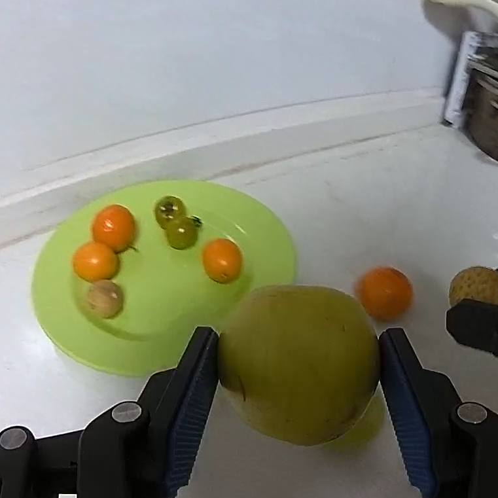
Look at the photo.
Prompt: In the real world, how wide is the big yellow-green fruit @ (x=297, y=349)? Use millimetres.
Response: The big yellow-green fruit @ (x=297, y=349): about 45 mm.

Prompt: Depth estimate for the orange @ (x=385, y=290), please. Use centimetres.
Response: It's about 28.8 cm away.

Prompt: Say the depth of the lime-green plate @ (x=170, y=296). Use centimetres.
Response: That's 30.0 cm.

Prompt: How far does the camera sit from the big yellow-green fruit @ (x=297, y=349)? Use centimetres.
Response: 10.1 cm from the camera.

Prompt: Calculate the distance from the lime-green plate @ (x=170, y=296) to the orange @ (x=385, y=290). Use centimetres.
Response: About 16.4 cm.

